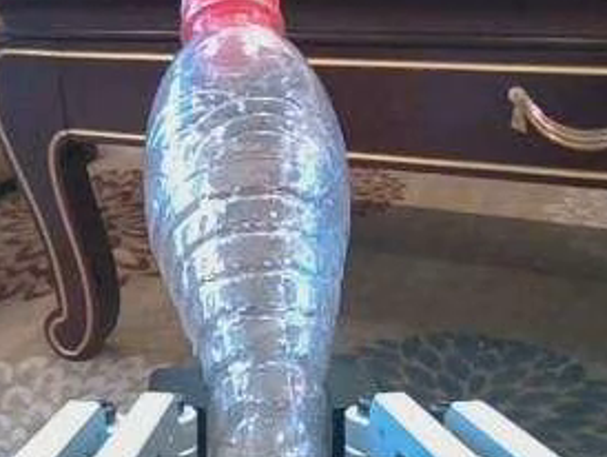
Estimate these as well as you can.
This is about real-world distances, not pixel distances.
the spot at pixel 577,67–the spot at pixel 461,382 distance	0.443 m
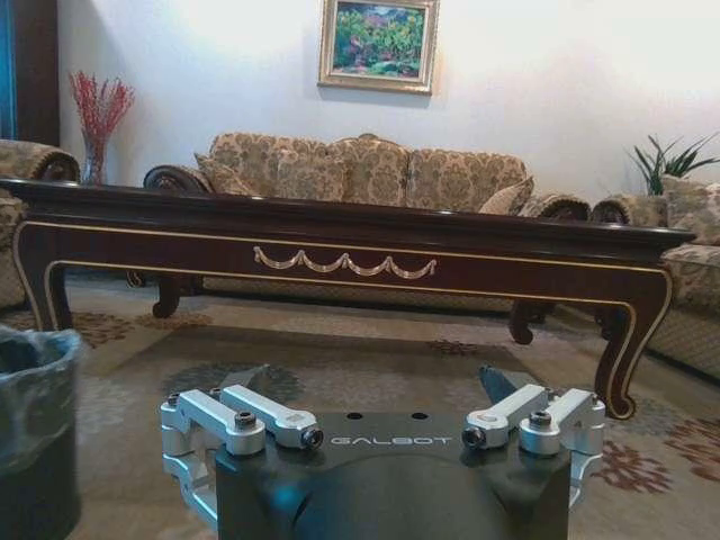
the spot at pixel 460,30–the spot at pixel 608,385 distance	2.696 m
